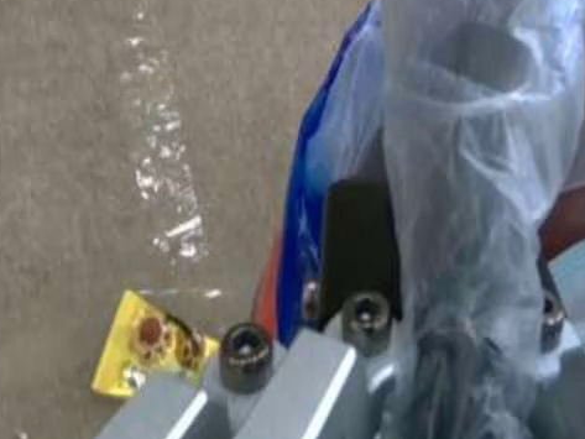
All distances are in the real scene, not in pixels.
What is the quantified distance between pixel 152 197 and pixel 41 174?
8.0 centimetres

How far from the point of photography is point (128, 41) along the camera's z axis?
1.713 feet

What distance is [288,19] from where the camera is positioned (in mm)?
576

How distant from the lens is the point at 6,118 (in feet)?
1.563

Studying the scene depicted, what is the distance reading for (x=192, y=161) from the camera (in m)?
0.506

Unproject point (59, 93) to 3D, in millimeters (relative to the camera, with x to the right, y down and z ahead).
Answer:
(-181, -75, 493)

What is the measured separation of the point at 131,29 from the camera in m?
0.527

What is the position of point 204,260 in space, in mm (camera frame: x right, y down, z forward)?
(-67, 23, 485)

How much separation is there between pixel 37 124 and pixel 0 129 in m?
0.025

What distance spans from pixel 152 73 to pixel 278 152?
11.7 centimetres

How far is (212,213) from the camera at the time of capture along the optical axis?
49.7 cm

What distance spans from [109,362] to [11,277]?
0.081m

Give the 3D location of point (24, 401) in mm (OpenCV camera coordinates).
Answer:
(-174, 88, 424)

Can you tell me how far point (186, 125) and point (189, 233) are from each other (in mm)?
72

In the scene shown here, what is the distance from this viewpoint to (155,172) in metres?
0.495

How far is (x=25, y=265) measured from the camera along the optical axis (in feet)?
1.473

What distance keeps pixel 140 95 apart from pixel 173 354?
16.7 centimetres

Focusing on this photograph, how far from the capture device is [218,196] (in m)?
0.503
